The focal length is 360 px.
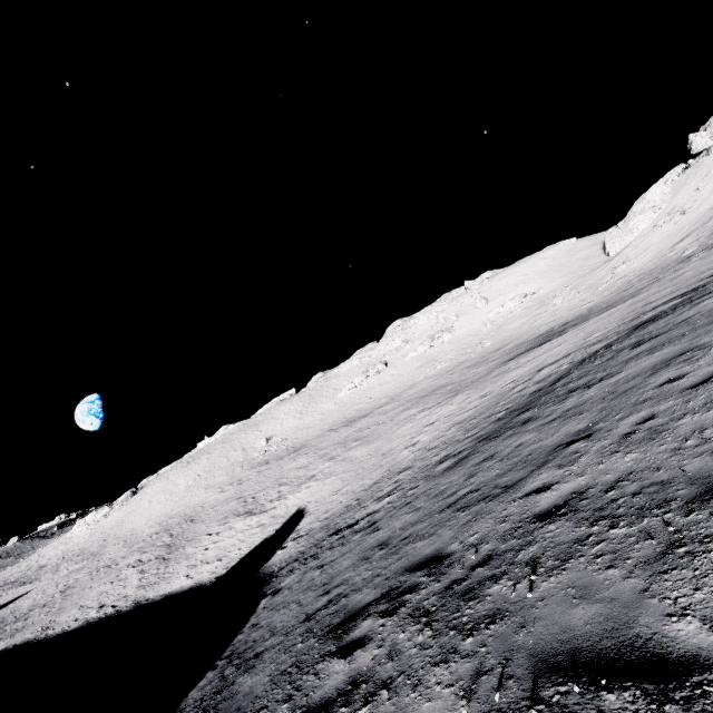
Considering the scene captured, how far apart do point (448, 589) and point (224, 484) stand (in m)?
59.6

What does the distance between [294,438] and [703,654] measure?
2568 inches

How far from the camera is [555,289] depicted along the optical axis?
60656 millimetres

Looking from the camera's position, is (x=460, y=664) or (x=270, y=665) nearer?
(x=460, y=664)

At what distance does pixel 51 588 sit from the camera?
151ft

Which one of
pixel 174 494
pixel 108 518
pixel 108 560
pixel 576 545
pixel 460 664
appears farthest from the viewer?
pixel 108 518

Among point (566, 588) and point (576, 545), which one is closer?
point (566, 588)

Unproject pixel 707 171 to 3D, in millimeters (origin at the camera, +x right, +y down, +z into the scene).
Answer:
(48064, -25365, 48750)

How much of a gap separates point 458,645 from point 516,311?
66.2 meters

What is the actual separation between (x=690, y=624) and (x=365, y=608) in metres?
5.00

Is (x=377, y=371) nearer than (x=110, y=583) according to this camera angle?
No

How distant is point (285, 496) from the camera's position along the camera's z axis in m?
36.9

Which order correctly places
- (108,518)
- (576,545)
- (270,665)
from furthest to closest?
(108,518) > (270,665) > (576,545)

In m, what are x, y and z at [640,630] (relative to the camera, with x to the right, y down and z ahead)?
(2.20, 2.13, 2.77)

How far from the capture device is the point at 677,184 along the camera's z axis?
54.7 m

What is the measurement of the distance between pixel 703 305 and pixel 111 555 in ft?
212

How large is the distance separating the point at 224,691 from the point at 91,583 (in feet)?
145

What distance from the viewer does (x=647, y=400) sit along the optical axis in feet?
24.3

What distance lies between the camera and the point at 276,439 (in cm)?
6744

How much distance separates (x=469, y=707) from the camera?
9.90 ft

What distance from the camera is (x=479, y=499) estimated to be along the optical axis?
26.7ft

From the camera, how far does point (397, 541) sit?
9.32 m

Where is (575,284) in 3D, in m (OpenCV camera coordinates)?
(34.98, -11.48, 56.97)
